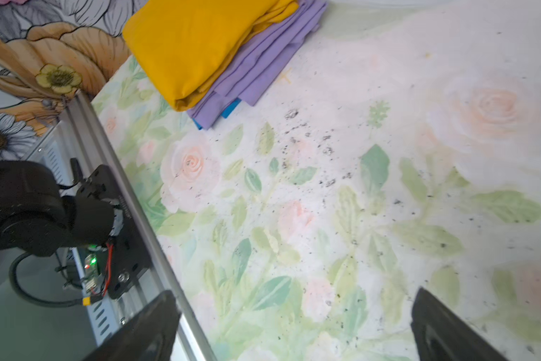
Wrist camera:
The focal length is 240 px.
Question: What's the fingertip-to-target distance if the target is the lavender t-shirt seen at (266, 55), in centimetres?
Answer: 29.5 centimetres

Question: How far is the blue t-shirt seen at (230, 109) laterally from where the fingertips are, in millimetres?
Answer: 88 millimetres left

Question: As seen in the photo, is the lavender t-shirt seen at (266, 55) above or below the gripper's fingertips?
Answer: above

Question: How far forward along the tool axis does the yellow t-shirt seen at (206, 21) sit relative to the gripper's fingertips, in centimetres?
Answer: 27.4 centimetres

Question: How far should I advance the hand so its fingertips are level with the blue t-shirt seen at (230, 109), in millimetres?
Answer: 280 millimetres

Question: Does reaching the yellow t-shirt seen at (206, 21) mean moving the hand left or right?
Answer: left

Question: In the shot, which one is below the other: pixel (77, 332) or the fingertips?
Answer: pixel (77, 332)

